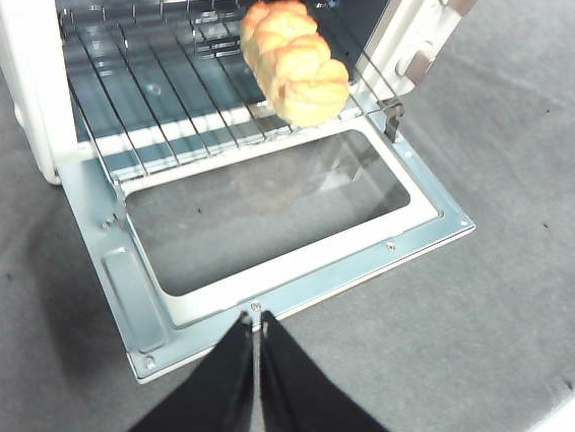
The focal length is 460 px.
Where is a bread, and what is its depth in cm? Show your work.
Position in the image: (301, 79)
Edge pixels: (258, 83), (324, 40)
Apparent size = sqrt((324 - 258)**2 + (83 - 40)**2) = 79 px
Actual size ~ 5.9 cm
Depth = focal length * actual size / apparent size = 460 * 5.9 / 79 = 34.4 cm
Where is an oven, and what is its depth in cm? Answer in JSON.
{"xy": [216, 209], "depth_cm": 38.5}
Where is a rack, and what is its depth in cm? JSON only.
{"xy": [153, 71], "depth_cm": 42.8}
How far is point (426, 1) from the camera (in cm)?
36.4
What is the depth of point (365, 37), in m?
0.399
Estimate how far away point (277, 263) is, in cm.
32.7
